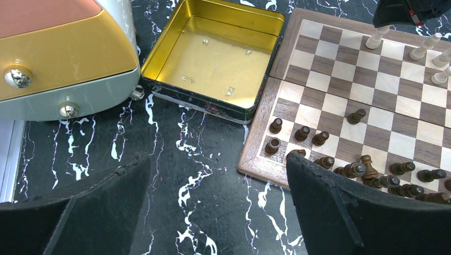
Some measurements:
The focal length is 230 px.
The forward distance from the fingertips along the tool axis to the board near (401, 134) is 4.1 inches.
Centering the tool tip on the dark pawn near (426, 175) calls for a sideways translation of 9.7 inches to the right.
The sideways correction needed to align the end effector with the board near (401, 134) is 9.4 inches to the right.
The gold tray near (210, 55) sits 10.8 inches from the gripper's fingertips.
